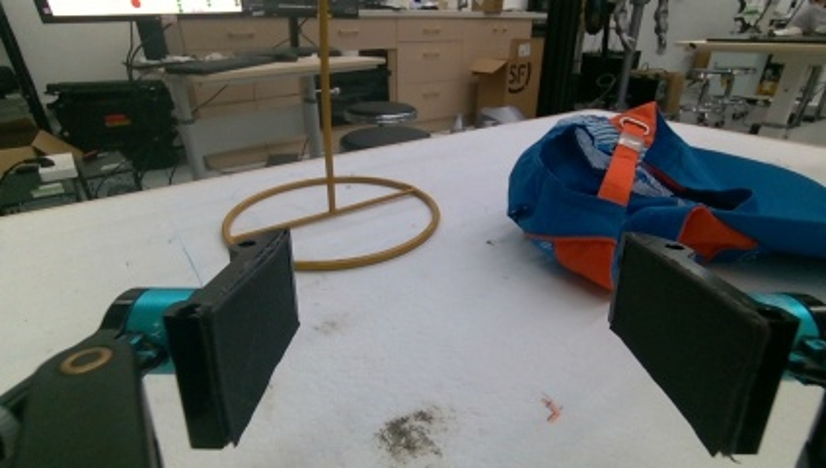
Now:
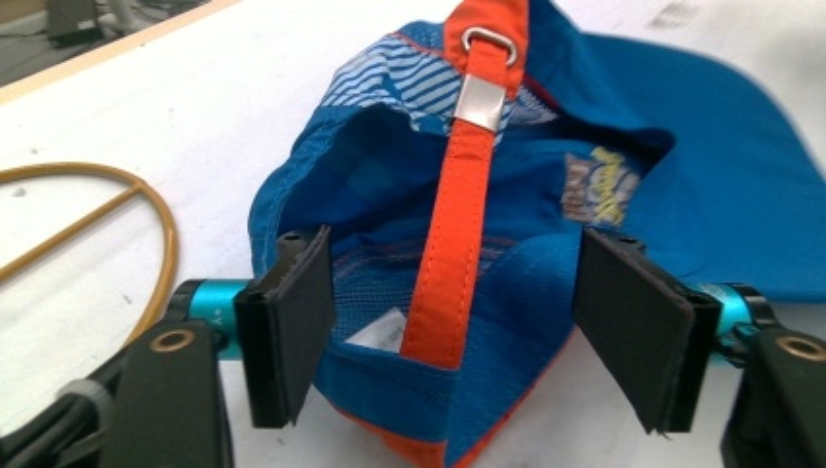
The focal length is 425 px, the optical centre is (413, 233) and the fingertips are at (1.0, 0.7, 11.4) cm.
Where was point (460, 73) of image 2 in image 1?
[619, 131]
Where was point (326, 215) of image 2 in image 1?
[540, 188]
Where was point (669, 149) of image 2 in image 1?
[746, 198]
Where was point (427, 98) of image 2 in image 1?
[602, 137]
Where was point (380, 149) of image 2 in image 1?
[573, 159]
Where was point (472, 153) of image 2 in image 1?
[626, 155]
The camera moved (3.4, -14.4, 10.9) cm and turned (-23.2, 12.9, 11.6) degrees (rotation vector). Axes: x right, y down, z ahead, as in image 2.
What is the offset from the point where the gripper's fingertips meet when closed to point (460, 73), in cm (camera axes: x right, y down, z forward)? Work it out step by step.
Match in image 1: (619, 131)
Lens distortion: small
With the camera's turn undone = (619, 131) rotated by (23.2, -12.9, -11.6) degrees = (496, -103)
Shift in y = -103 - 73 = -176 px
Pixels from centre = -103 - 233 = -336 px
Depth = (focal length × move down - pixels from centre × move ahead) / shift = (425 × (-14.4) - (-336) × 10.9) / (-176) = (-6120 - (-3662.4)) / (-176) = -2457.6 / (-176) = 14.0 cm
Right of the camera = (x - centre x) × depth / focal length = (460 - 413) × 14.0 / 425 = 1.5 cm
Down from the camera = (y - centre y) × depth / focal length = (73 - 233) × 14.0 / 425 = -5.3 cm
From the fingertips = (right, down, depth) - fingertips = (1.5, -5.3, 14.0) - (1.0, 0.7, 11.4) = (0.5, -6.0, 2.6) cm
Is that point where the fingertips would close? no
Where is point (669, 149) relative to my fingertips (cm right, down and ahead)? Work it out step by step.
Match in image 1: (746, 198)
Lens distortion: small
With the camera's turn undone = (746, 198) rotated by (23.2, -12.9, -11.6) degrees = (617, -34)
Shift in y = -34 - 149 = -183 px
Pixels from centre = -34 - 233 = -267 px
Depth = (focal length × move down - pixels from centre × move ahead) / shift = (425 × (-14.4) - (-267) × 10.9) / (-183) = (-6120 - (-2910.3)) / (-183) = -3209.7 / (-183) = 17.5 cm
Right of the camera ≈ 10.7 cm
Down from the camera ≈ -3.5 cm
From the fingertips = (right, down, depth) - fingertips = (10.7, -3.5, 17.5) - (1.0, 0.7, 11.4) = (9.7, -4.2, 6.1) cm
Is that point where the fingertips would close? no
